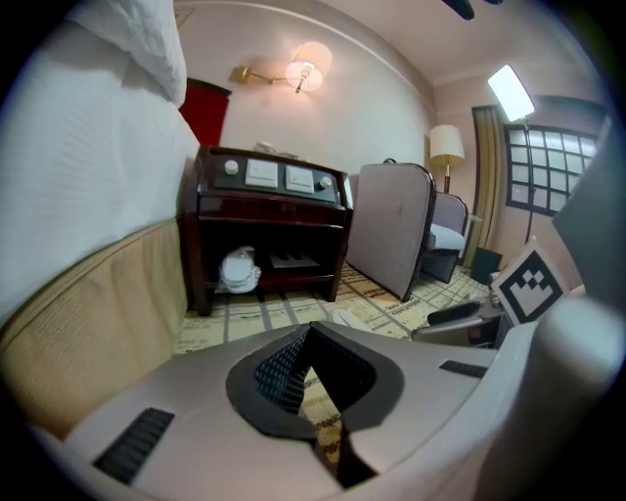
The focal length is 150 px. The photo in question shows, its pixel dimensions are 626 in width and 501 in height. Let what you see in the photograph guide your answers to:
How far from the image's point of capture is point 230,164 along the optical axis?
1.100ft

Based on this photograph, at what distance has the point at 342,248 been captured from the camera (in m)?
0.521

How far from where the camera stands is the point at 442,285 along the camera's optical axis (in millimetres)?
816

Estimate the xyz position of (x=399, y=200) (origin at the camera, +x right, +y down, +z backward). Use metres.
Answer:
(0.438, -0.226, -0.628)

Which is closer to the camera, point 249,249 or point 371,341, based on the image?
point 371,341

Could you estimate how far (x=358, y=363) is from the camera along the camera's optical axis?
6.1 cm

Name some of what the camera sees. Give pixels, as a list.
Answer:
- floor lamp (445,145)
- wall lamp (307,68)

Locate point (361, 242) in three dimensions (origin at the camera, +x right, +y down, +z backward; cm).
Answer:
(33.6, -3.1, -90.6)

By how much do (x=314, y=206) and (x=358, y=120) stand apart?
42.42 inches

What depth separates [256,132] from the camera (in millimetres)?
712

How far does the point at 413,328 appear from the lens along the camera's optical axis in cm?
43.4

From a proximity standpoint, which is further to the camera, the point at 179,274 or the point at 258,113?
the point at 258,113

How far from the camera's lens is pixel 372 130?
1.002m

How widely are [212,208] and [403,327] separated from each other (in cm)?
71.6

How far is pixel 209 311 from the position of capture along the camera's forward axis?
39.7 centimetres

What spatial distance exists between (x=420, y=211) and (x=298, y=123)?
0.874m

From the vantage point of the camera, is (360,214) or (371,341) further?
(360,214)

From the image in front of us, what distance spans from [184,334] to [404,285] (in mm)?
846
